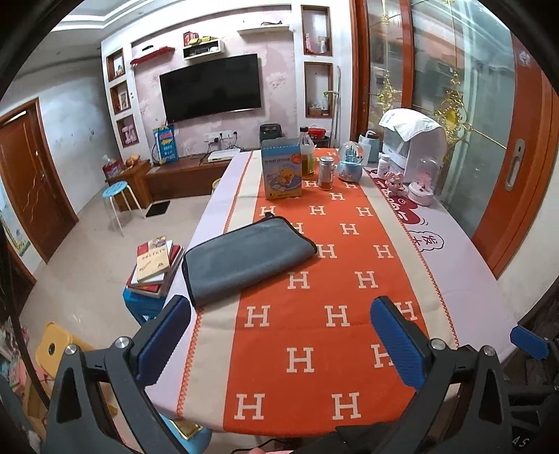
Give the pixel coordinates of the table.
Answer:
[464, 266]

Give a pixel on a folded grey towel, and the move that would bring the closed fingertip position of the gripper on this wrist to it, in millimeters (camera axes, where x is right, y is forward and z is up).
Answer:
[244,257], offset (-76, 354, -12)

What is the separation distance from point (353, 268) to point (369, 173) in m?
0.553

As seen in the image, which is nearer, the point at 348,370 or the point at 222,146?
the point at 348,370

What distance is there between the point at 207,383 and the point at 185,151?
101.05 inches

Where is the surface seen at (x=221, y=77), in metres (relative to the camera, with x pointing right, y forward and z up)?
(-0.577, 1.689, 1.625)

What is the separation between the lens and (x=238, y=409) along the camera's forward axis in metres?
0.250

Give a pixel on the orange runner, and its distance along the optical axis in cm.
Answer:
(314, 314), 38.2 cm

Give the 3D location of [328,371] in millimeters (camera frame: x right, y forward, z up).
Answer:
(83, 294, -220)

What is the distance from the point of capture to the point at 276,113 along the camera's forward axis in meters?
2.028

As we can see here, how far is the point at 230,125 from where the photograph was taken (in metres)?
2.102

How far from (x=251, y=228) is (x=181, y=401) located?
0.447m

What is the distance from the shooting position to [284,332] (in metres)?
0.357

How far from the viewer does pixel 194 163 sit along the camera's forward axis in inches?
82.74

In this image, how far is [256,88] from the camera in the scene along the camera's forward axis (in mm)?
1799

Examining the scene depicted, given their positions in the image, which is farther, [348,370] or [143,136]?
[143,136]

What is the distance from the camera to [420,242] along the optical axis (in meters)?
0.508

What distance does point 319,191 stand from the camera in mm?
723

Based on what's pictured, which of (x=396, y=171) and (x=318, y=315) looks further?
(x=396, y=171)

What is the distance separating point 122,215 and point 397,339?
283.3 cm
